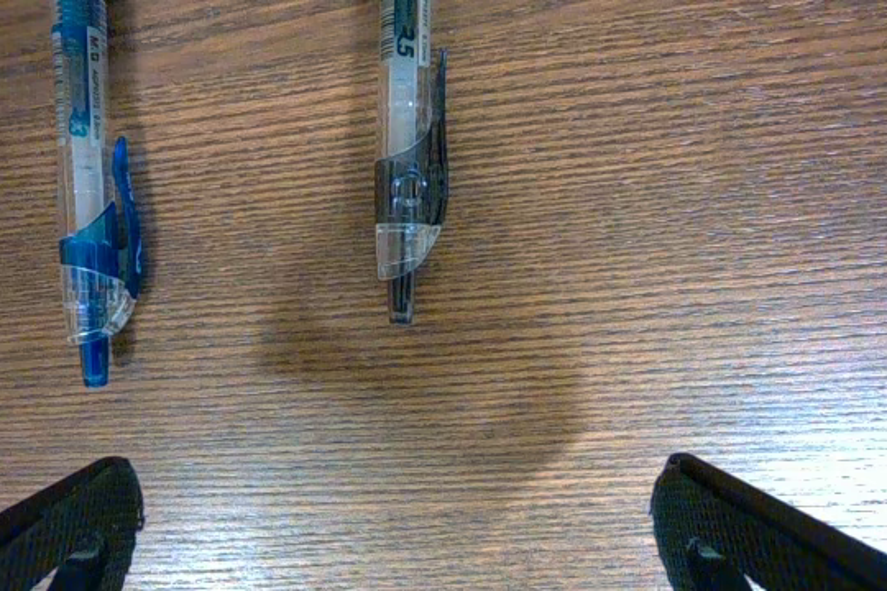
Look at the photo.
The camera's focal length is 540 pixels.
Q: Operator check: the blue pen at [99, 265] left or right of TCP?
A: Left
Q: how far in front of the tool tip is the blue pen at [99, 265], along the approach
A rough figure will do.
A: 0.04 m
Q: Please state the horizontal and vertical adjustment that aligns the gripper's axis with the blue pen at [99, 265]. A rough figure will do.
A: Left by 0.07 m and up by 0.03 m
